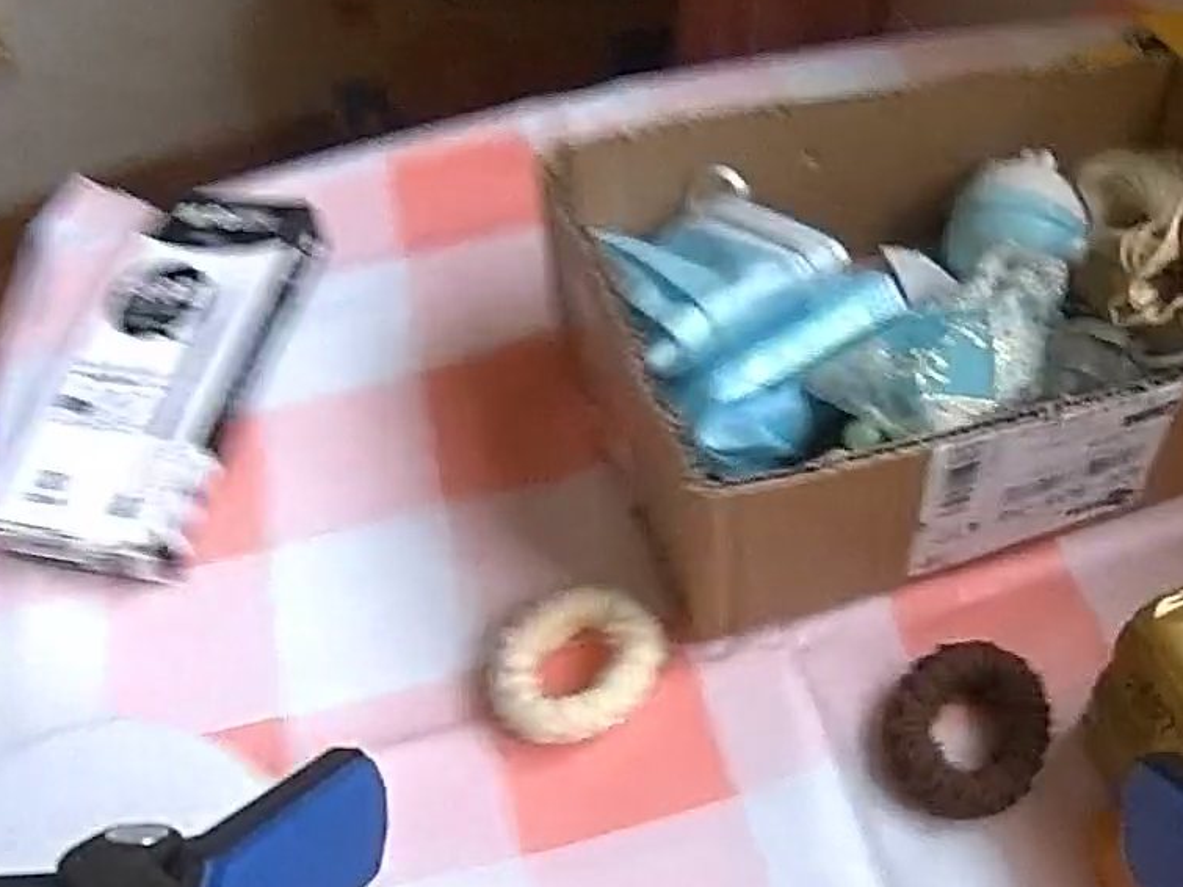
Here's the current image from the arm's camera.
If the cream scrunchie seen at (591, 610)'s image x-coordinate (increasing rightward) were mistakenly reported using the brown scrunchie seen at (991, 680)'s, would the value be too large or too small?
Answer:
Too large
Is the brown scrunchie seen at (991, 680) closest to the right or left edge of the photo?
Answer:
Right
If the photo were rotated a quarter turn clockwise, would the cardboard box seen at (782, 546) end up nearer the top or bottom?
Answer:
Bottom
